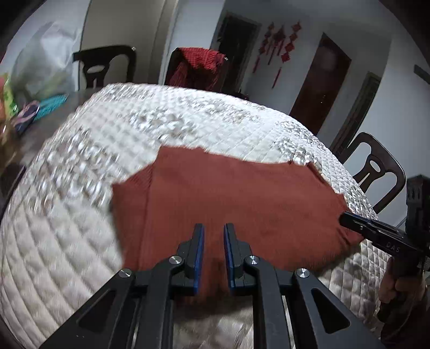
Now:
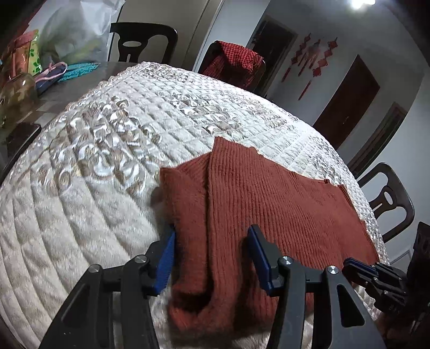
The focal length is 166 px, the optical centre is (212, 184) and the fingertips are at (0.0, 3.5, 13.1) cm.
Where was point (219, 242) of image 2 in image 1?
[156, 235]
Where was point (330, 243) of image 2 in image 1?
[288, 223]
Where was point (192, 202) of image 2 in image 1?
[138, 205]
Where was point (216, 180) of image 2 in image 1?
[157, 183]
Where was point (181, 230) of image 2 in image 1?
[126, 228]
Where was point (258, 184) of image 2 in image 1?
[201, 179]
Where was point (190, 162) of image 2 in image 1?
[139, 171]
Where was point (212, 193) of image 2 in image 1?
[152, 195]
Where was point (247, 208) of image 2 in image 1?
[187, 202]
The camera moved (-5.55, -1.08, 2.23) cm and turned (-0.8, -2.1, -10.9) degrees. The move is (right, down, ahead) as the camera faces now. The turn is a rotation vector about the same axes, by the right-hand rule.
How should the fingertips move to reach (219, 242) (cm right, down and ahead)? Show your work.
In image 1: (156, 235)
Lens distortion: too large to triangulate
Estimated depth ≈ 11.3 cm
Right of the camera ≈ 0.5 cm
Down from the camera ≈ 4.1 cm
Offset = (right, down, depth) - fingertips = (0.5, 4.1, 11.3) - (0.0, 3.5, 13.1) = (0.5, 0.6, -1.8) cm
Between the fingers? yes
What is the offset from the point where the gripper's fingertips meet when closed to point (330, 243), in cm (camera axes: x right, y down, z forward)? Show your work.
In image 1: (288, 223)
Lens distortion: too large to triangulate
Estimated depth ≈ 15.1 cm
Right of the camera ≈ 14.0 cm
Down from the camera ≈ 7.0 cm
Offset = (right, down, depth) - fingertips = (14.0, 7.0, 15.1) - (0.0, 3.5, 13.1) = (14.0, 3.5, 2.0) cm
Between the fingers? no
